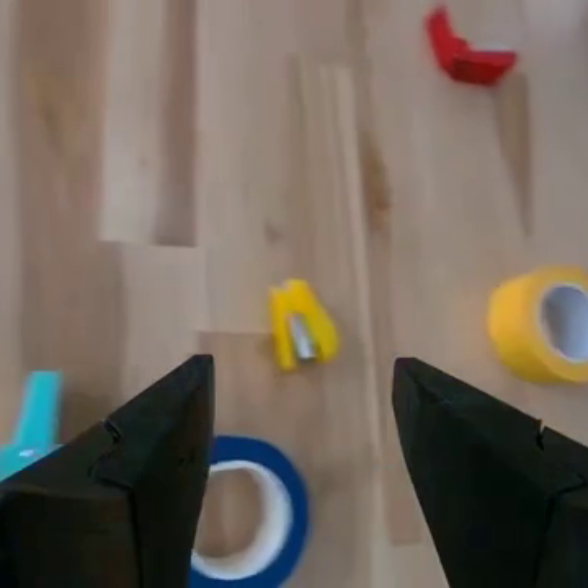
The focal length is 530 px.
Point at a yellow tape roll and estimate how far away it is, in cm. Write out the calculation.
Position in the image: (552, 329)
Opposite edges: (552, 268), (552, 383)
Span in the image = 383 - 268 = 115 px
Actual span ≈ 5.9 cm
Distance = focal length × actual span / span in the image = 530 × 5.9 / 115 = 27.2 cm
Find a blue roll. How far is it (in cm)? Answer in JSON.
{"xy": [253, 512], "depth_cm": 22.6}
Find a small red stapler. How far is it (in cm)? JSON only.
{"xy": [472, 67], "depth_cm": 31.2}
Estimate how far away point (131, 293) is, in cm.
23.4
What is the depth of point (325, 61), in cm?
29.6
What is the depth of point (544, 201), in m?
0.319
